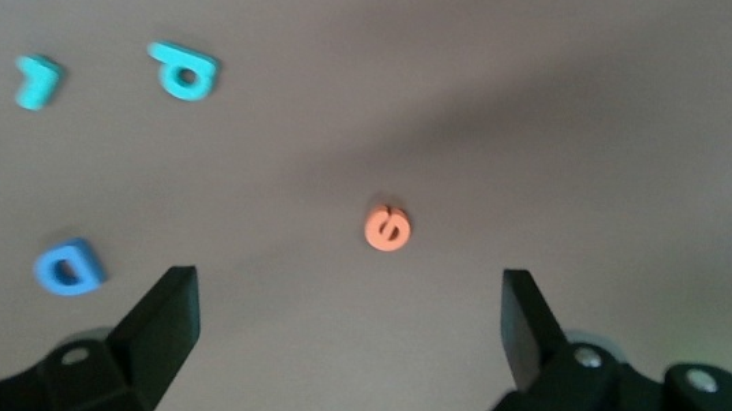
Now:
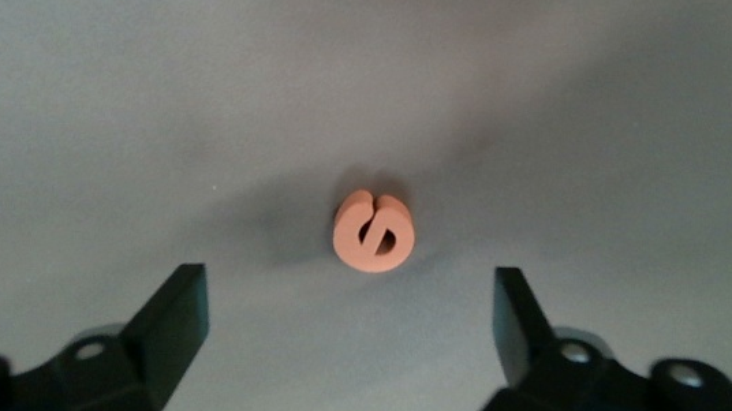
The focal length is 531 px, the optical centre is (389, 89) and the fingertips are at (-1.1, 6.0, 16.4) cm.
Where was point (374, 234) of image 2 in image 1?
[388, 228]
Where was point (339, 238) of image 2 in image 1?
[369, 230]
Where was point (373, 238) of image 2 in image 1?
[387, 231]
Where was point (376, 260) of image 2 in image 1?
[388, 243]
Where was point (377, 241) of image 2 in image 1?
[389, 232]
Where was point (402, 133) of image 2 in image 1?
[405, 174]
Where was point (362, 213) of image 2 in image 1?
[382, 217]
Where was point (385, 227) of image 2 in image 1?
[394, 225]
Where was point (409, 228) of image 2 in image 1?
[407, 226]
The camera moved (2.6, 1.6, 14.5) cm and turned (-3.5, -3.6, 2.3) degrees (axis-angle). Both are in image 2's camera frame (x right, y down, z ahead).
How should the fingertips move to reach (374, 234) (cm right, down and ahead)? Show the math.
Same point in image 1: (388, 228)
Lens distortion: small
Corrected for the turn = (388, 228) rotated by (3.5, 3.6, -2.3) degrees = (426, 193)
Shift in x = 426 - 374 = 52 px
Pixels from centre = 426 - 389 = 37 px
Depth = (focal length * move right - pixels from centre * move ahead) / shift = (531 * 2.6 - 37 * 14.5) / 52 = (1380.6 - 536.5) / 52 = 844.1 / 52 = 16.2 cm
Right of the camera = (x - centre x) * depth / focal length = (374 - 389) * 16.2 / 531 = -0.5 cm
Down from the camera = (y - centre y) * depth / focal length = (234 - 89) * 16.2 / 531 = 4.4 cm
From the fingertips = (right, down, depth) - fingertips = (-0.5, 4.4, 16.2) - (-1.1, 6.0, 16.4) = (0.6, -1.6, -0.2) cm
Between the fingers? maybe
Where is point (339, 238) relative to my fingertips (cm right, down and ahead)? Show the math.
Same point in image 1: (369, 230)
Lens distortion: small
Corrected for the turn = (369, 230) rotated by (3.5, 3.6, -2.3) degrees = (407, 196)
Shift in x = 407 - 339 = 68 px
Pixels from centre = 407 - 389 = 18 px
Depth = (focal length * move right - pixels from centre * move ahead) / shift = (531 * 2.6 - 18 * 14.5) / 68 = (1380.6 - 261) / 68 = 1119.6 / 68 = 16.5 cm
Right of the camera = (x - centre x) * depth / focal length = (339 - 389) * 16.5 / 531 = -1.6 cm
Down from the camera = (y - centre y) * depth / focal length = (238 - 89) * 16.5 / 531 = 4.6 cm
From the fingertips = (right, down, depth) - fingertips = (-1.6, 4.6, 16.5) - (-1.1, 6.0, 16.4) = (-0.5, -1.4, 0.1) cm
Between the fingers? maybe
